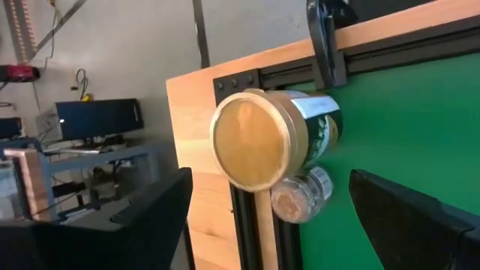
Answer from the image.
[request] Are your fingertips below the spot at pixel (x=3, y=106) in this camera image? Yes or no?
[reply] Yes.
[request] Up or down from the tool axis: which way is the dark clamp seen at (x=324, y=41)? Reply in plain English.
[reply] In gripper coordinates, the vertical direction toward the dark clamp seen at (x=324, y=41) is up.
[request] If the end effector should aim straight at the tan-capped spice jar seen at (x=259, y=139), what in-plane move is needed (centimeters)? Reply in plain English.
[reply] The offset is 0.1 centimetres left and 0.9 centimetres up.
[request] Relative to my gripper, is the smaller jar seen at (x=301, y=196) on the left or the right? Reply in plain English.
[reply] Right, I think.
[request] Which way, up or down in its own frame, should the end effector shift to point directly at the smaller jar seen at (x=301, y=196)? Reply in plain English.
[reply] To aim directly at the smaller jar seen at (x=301, y=196), the end effector must shift, in its own frame, down.
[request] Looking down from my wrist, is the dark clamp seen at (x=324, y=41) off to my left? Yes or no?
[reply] No.
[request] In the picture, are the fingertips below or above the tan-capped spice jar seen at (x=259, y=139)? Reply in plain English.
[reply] The fingertips appear below the tan-capped spice jar seen at (x=259, y=139) in the picture.
